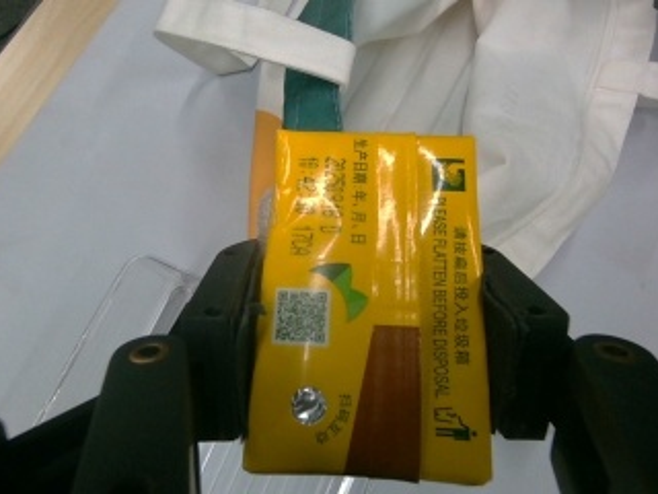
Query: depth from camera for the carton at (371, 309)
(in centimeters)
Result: 8.3 cm
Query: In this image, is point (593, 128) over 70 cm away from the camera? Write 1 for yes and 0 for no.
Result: 0
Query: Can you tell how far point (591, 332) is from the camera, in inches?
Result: 12.5 in
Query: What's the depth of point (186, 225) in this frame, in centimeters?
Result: 31.9 cm
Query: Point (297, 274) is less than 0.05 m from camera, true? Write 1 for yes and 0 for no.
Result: 0
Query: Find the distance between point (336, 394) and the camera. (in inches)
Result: 3.1 in
